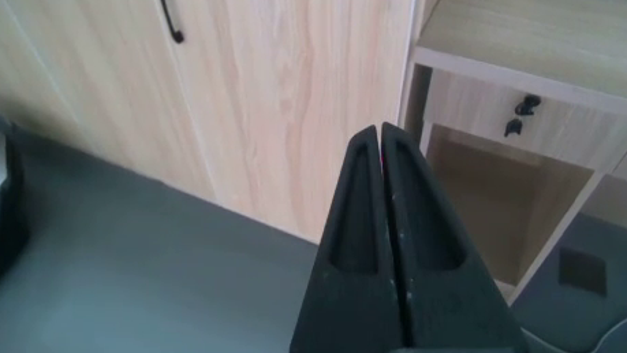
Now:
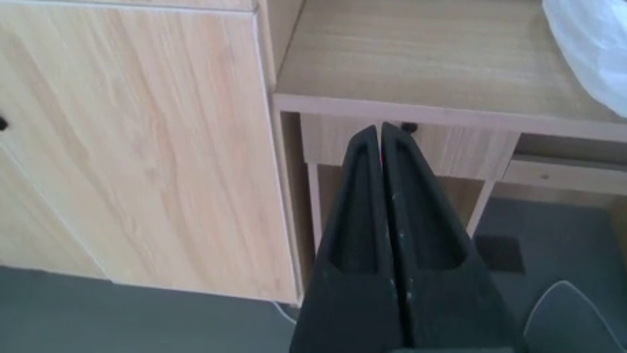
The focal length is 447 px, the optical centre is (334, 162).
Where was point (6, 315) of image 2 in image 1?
[128, 212]
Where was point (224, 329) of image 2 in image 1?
[304, 270]
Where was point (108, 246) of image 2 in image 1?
[227, 169]
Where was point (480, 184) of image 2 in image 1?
[588, 174]
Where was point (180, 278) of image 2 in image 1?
[278, 213]
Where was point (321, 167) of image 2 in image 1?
[435, 127]
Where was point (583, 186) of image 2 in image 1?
out of view
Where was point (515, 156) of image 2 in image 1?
out of view
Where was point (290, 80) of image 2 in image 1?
[430, 38]
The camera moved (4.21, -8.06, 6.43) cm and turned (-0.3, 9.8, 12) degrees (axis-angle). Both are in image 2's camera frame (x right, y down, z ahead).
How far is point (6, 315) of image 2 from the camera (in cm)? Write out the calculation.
In image 1: (128, 212)
Lens distortion: small
Corrected for the turn = (128, 212) rotated by (0.3, -9.8, -12) degrees = (44, 269)
Parallax in y = 269 - 315 = -46 px
Pixels from centre = 269 - 162 = 107 px
Depth = (focal length * move down - pixels from centre * move ahead) / parallax = (447 * (-8.06) - 107 * 6.43) / (-46) = (-3602.82 - 688.01) / (-46) = -4290.83 / (-46) = 93.3 cm
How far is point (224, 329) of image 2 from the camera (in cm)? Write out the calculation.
In image 1: (304, 270)
Lens distortion: small
Corrected for the turn = (304, 270) rotated by (0.3, -9.8, -12) degrees = (250, 282)
Parallax in y = 282 - 329 = -47 px
Pixels from centre = 282 - 162 = 120 px
Depth = (focal length * move down - pixels from centre * move ahead) / parallax = (447 * (-8.06) - 120 * 6.43) / (-47) = (-3602.82 - 771.6) / (-47) = -4374.42 / (-47) = 93.1 cm
